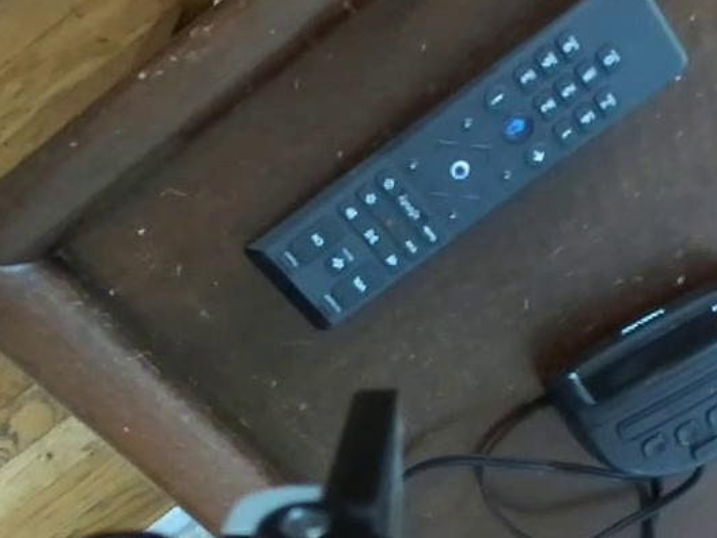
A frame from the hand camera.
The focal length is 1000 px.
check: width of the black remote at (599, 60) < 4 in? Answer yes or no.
Yes.
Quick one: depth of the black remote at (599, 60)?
0.366 m.
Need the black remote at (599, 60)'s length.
0.175 m.
